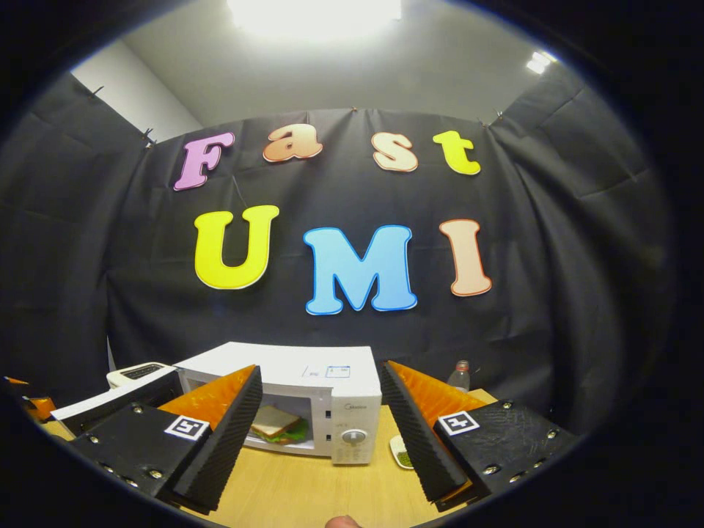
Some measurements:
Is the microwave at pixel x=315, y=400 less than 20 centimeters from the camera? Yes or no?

No

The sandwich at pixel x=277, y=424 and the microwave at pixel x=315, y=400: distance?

18.4 centimeters

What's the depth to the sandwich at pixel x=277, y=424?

38.7 centimeters

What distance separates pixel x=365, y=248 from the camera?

74.0 centimeters

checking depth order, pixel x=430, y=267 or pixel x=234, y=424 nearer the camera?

Pixel x=234, y=424

